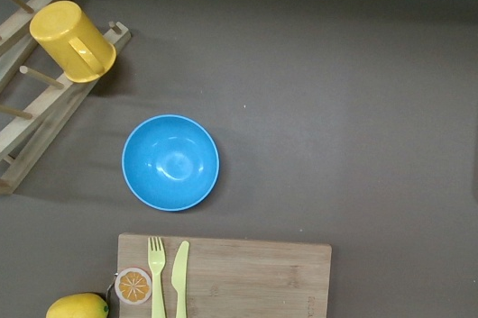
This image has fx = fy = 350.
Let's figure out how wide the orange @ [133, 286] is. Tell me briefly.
The real-world width of the orange @ [133, 286] is close to 5.5 cm.
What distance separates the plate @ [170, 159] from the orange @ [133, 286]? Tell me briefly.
As the crow flies, the plate @ [170, 159] to the orange @ [133, 286] is 20.2 cm.
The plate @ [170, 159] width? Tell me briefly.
For the plate @ [170, 159], the width is 13.3 cm.
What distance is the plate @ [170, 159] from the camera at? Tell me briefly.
The camera is separated from the plate @ [170, 159] by 52.5 cm.
